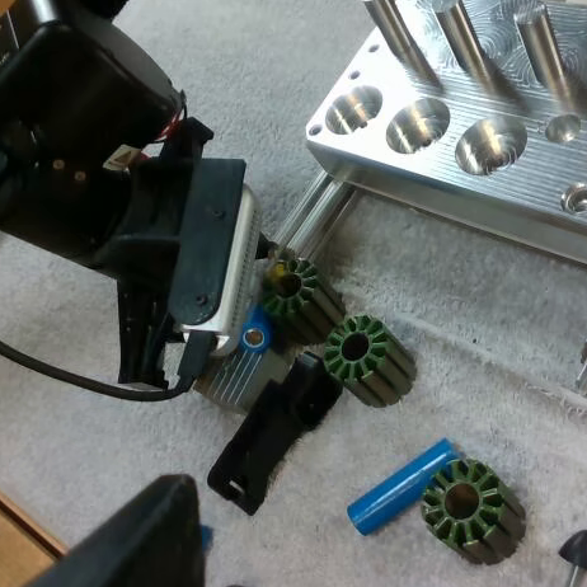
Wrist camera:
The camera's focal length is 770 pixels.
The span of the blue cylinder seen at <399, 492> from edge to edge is 1.6 cm.
